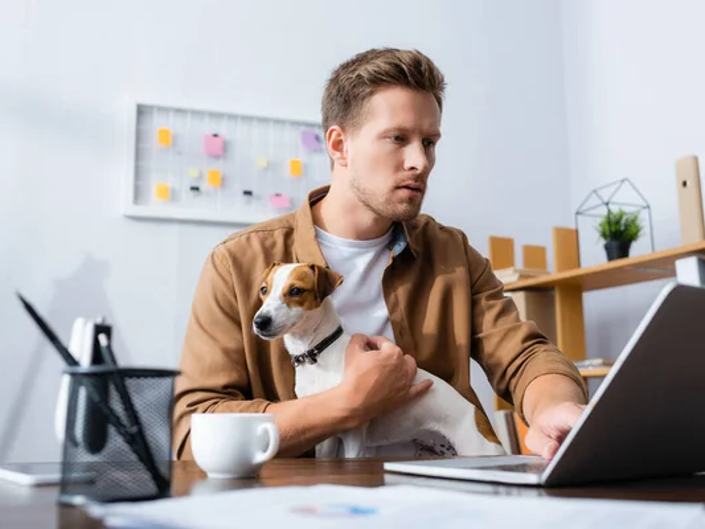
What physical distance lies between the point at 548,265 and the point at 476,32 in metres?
1.03

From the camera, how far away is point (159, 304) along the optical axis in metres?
2.51

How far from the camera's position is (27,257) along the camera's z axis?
7.76 feet

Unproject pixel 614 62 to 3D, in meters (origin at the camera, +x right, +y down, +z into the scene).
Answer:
(1.02, -0.79, 2.92)

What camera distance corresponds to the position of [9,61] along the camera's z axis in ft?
7.98

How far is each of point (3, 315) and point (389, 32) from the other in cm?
180

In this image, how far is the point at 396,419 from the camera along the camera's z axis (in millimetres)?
1318

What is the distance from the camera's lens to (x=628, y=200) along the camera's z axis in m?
2.83

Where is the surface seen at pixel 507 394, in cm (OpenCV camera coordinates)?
(30, 25, 142)

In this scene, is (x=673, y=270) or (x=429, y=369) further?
(x=673, y=270)

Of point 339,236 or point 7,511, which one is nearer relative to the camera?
point 7,511

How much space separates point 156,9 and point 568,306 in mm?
1815

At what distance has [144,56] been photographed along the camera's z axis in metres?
2.61

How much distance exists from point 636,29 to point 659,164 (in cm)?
54

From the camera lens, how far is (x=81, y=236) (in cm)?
244

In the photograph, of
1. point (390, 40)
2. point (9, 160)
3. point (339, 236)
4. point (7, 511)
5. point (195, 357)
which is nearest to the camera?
point (7, 511)

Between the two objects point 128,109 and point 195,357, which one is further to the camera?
point 128,109

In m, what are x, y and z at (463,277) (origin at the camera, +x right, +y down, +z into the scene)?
(0.21, 0.02, 1.44)

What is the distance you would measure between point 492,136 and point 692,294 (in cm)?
264

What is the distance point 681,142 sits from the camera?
2.57 meters

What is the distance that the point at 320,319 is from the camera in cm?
137

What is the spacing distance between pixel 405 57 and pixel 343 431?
724 mm

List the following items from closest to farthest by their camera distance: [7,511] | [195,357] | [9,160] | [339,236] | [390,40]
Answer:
1. [7,511]
2. [195,357]
3. [339,236]
4. [9,160]
5. [390,40]
